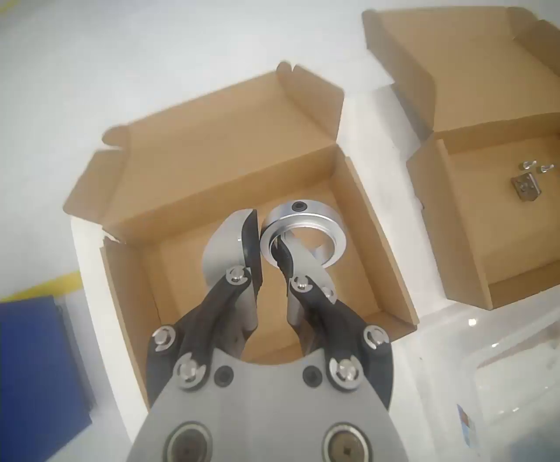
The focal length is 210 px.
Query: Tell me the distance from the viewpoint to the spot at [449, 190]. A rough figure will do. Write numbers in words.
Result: Twenty-four centimetres.
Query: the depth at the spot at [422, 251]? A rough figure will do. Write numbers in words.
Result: Twenty-nine centimetres.
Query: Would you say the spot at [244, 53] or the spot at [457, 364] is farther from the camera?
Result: The spot at [244, 53].
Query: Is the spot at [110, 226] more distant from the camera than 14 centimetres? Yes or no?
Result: Yes.
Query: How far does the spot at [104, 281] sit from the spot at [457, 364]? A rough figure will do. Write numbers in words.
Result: Fifty-three centimetres.
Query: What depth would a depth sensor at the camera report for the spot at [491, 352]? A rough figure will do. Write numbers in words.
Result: Twenty-seven centimetres.
